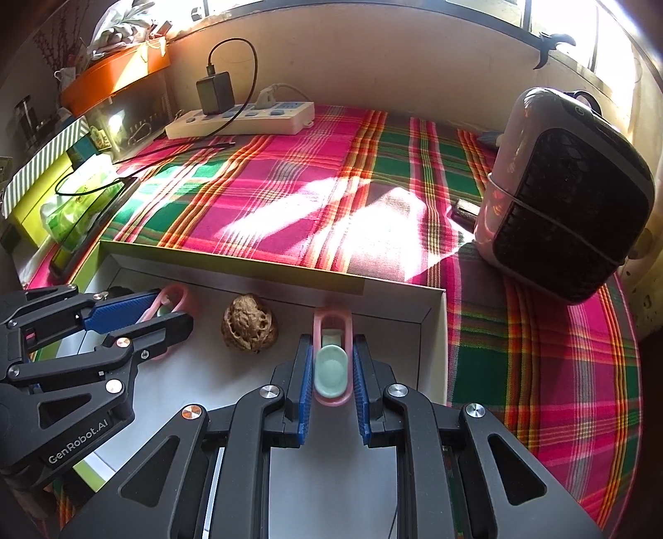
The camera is 13 centimetres above the table.
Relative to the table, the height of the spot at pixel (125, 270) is 0 centimetres.
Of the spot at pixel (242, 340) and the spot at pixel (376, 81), the spot at pixel (242, 340) is lower.
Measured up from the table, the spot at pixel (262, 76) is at 6 centimetres.
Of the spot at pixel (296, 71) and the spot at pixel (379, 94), the spot at pixel (296, 71) is higher.
